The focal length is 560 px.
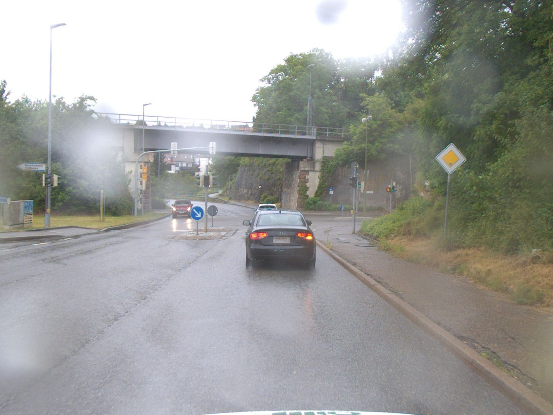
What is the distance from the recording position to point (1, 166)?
4335cm

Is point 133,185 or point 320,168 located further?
point 320,168

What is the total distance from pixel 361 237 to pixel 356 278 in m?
14.6

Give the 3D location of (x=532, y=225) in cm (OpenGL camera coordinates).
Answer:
(516, -35, -1116)

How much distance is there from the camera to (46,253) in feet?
57.5

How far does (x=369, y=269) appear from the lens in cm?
1304

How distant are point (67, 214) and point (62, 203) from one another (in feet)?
3.33

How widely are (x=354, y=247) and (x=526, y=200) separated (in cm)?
896

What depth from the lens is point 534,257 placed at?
10.6 metres

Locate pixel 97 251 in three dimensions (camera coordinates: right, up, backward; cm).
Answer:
(-574, -136, -1806)

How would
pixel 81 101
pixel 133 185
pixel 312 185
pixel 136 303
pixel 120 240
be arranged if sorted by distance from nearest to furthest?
pixel 136 303, pixel 120 240, pixel 81 101, pixel 133 185, pixel 312 185

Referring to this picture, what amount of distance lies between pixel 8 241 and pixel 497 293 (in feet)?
63.1

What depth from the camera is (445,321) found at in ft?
23.4

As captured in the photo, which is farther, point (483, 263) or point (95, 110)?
point (95, 110)

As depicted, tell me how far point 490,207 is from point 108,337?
9692 millimetres

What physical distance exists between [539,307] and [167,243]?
17831mm

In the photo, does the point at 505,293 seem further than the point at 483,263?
No

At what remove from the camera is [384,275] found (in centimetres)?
1194

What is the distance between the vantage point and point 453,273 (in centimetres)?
1314

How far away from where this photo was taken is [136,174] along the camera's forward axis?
4885 cm

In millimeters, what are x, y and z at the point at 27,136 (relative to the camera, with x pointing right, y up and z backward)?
(-22668, 6164, -51197)

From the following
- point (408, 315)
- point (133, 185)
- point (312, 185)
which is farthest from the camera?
point (312, 185)

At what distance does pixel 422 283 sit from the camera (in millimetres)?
10791
